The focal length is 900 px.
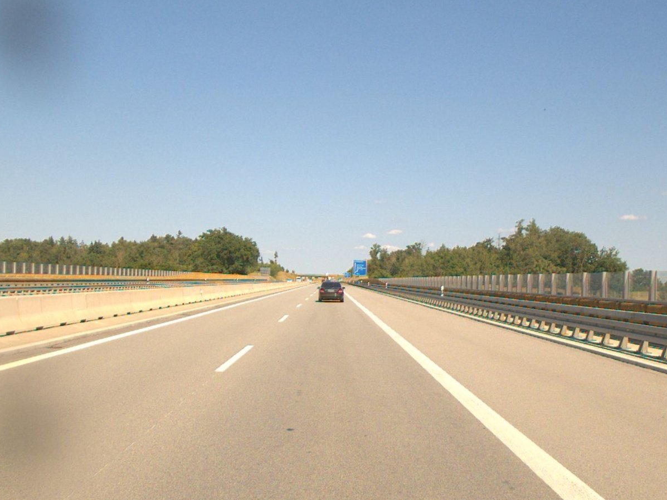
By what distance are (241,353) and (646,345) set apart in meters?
8.58

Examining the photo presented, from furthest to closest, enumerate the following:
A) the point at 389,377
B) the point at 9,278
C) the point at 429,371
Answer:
the point at 9,278
the point at 429,371
the point at 389,377

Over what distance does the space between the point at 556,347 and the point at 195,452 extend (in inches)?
546

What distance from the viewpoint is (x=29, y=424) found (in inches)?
379

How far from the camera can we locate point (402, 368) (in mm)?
15774

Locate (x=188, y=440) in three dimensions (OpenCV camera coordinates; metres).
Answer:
(-1.40, 1.75, 8.64)

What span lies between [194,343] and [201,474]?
1437 cm

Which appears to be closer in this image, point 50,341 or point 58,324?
point 50,341

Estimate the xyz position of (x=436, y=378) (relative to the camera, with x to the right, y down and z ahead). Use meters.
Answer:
(1.63, 1.94, 14.16)

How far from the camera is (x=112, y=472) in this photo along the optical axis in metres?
7.22

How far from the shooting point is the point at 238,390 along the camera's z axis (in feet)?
41.4

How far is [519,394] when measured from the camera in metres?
12.1

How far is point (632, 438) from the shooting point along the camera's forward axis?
878 cm

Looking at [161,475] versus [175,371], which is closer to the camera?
[161,475]

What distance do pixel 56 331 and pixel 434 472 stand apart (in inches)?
710

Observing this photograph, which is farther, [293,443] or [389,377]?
[389,377]

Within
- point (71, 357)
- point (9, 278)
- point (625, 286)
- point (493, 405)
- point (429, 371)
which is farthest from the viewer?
point (9, 278)

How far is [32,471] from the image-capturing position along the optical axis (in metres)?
7.29

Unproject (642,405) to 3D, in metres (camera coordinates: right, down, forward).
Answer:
(3.87, 1.85, 11.15)

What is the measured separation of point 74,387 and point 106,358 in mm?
4850

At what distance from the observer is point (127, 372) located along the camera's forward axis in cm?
1505

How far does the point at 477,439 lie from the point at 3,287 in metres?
54.4

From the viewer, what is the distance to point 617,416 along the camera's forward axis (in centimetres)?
1021
